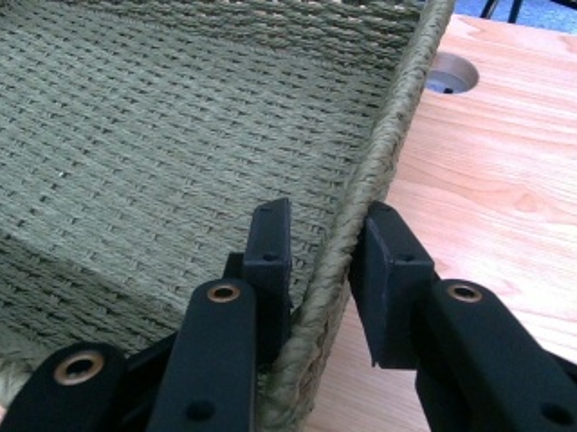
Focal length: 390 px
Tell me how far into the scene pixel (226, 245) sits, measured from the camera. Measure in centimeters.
Around 20.8 cm.

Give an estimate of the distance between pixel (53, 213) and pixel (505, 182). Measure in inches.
~10.6 in

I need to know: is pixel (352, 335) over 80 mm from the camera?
Yes.

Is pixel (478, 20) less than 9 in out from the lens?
No.

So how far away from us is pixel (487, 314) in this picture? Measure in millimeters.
Pixel (487, 314) sits about 68 mm away.

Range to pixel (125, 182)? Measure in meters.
0.231 m, roughly.

